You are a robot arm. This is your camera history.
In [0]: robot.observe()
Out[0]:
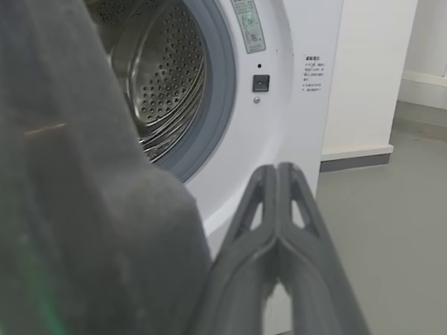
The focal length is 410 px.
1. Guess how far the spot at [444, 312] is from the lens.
Around 782 mm.
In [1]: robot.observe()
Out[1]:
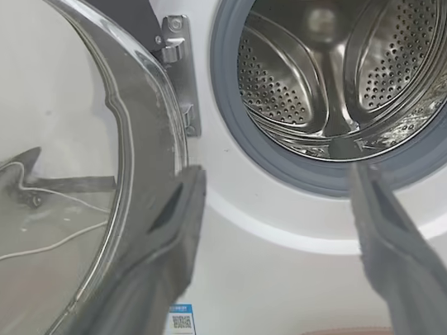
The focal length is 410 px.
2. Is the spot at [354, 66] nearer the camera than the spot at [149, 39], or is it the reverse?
The spot at [149, 39].
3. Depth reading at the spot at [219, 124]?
Around 497 mm.
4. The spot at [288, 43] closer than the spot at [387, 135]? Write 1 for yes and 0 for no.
0
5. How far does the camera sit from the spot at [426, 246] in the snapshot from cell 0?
Around 966 mm.
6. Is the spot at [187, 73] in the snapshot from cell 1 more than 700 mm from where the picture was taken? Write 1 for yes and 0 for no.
0
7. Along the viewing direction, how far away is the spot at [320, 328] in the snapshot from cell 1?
Around 614 mm.
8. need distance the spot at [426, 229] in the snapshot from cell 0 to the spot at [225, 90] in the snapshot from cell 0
Around 792 mm.
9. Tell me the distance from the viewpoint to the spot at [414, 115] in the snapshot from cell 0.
Around 1730 mm.
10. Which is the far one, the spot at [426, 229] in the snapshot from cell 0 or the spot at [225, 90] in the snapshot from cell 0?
The spot at [426, 229] in the snapshot from cell 0.
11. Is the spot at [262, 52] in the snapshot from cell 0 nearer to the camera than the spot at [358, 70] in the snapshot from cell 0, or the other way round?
The spot at [262, 52] in the snapshot from cell 0.
